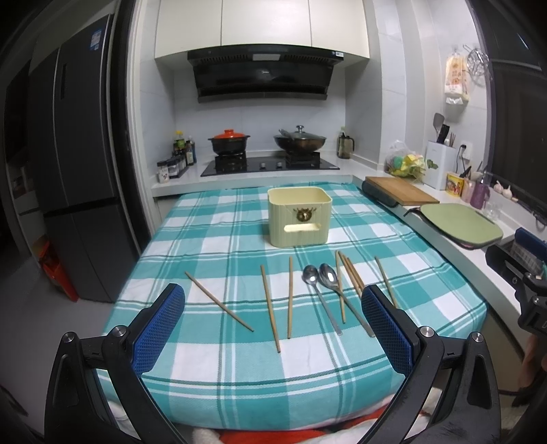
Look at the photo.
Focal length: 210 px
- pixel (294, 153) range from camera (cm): 118.2
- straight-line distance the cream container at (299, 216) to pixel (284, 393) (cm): 39.5
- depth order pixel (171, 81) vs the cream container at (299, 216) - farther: pixel (171, 81)
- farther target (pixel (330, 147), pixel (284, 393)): pixel (330, 147)
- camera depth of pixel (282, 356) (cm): 28.5
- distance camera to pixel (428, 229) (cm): 52.2
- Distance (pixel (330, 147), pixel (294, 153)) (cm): 49.6
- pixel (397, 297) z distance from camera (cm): 37.5
